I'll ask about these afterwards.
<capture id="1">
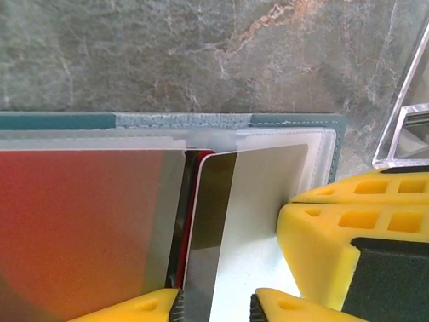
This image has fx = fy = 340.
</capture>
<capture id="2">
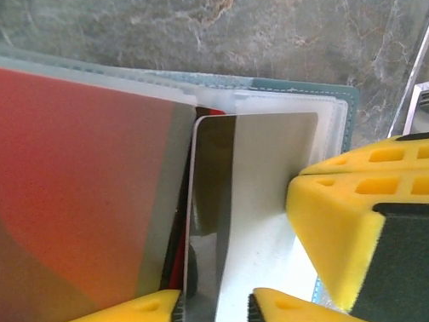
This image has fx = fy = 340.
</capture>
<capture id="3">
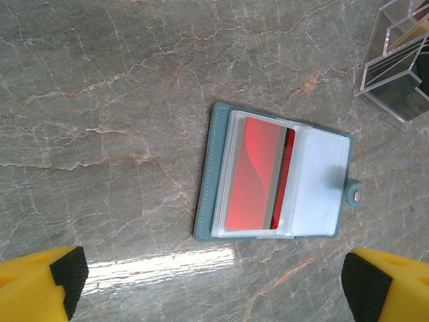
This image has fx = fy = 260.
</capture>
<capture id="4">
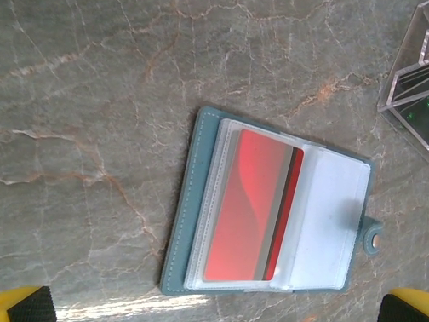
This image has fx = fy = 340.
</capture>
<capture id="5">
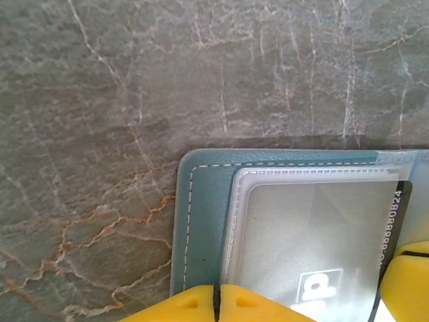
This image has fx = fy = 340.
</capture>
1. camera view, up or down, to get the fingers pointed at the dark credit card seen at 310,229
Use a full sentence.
In my own camera frame, to point at the dark credit card seen at 310,229 I have to go up.
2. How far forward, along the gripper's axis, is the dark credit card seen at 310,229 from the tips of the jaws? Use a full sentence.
The gripper's remaining advance to be level with the dark credit card seen at 310,229 is 0.010 m.
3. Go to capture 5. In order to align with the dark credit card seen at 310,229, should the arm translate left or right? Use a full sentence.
For alignment with the dark credit card seen at 310,229, the direction of travel is right.
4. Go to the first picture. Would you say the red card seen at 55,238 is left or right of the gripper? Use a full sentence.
Aligning the TCP with the red card seen at 55,238 requires a shift to the left.
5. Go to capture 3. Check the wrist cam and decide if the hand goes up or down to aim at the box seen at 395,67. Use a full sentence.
To face the box seen at 395,67 head-on, the arm should shift in its camera frame up.
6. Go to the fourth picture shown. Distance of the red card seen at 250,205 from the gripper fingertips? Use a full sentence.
Measured at the fingertips, my distance to the red card seen at 250,205 is 0.106 m.
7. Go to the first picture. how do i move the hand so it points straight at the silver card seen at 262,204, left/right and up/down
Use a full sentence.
Depth aside, aligning with the silver card seen at 262,204 needs a move of 0.015 m right and 0.016 m up.
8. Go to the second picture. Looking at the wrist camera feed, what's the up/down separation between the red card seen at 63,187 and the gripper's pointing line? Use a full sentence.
To bring the jaws onto the red card seen at 63,187 vertically in the wrist view, the gripper should travel 0.044 m up.
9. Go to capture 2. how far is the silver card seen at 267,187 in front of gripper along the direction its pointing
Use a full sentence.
In the gripper's forward direction, the gap from the tips to the silver card seen at 267,187 measures 0.025 m.
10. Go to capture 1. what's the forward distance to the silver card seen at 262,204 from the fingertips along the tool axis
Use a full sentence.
In the gripper's forward direction, the gap from the tips to the silver card seen at 262,204 measures 0.027 m.
